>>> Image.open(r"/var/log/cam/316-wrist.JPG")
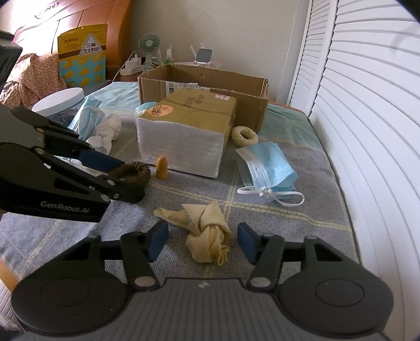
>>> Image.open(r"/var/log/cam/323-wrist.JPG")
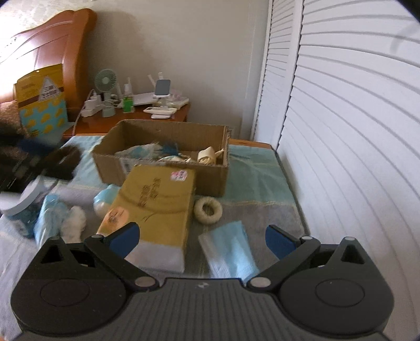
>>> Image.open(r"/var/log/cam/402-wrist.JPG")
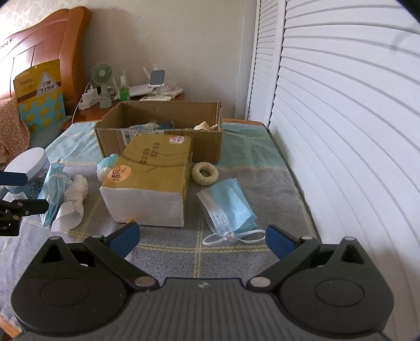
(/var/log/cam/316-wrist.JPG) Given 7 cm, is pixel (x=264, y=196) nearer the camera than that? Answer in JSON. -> {"estimate": false}
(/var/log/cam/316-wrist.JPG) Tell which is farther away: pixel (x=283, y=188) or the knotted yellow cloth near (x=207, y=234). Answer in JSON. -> {"estimate": "pixel (x=283, y=188)"}
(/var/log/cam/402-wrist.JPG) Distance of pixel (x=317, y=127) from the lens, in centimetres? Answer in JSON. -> {"estimate_cm": 25.0}
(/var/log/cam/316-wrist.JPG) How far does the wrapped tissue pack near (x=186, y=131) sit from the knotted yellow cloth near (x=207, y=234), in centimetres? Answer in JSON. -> {"estimate_cm": 10.2}
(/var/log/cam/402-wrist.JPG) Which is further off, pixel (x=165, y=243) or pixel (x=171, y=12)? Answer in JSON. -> {"estimate": "pixel (x=171, y=12)"}
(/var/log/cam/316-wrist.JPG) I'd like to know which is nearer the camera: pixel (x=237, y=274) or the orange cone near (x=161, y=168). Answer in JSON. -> {"estimate": "pixel (x=237, y=274)"}
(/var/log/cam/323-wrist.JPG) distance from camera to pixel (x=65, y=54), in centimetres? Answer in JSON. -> {"estimate_cm": 62.5}
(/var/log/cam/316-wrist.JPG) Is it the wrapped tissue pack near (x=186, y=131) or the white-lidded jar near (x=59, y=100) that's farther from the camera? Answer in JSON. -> {"estimate": "white-lidded jar"}
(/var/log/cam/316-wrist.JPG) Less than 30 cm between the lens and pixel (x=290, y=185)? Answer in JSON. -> {"estimate": true}
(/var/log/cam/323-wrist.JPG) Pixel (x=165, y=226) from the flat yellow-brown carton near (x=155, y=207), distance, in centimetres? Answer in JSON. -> {"estimate_cm": 3.0}
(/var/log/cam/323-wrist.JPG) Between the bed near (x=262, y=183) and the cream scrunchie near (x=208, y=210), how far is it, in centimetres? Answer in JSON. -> {"estimate_cm": 11.8}
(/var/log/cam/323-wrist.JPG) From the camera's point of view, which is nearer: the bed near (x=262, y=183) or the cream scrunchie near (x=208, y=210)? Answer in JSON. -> {"estimate": "cream scrunchie"}
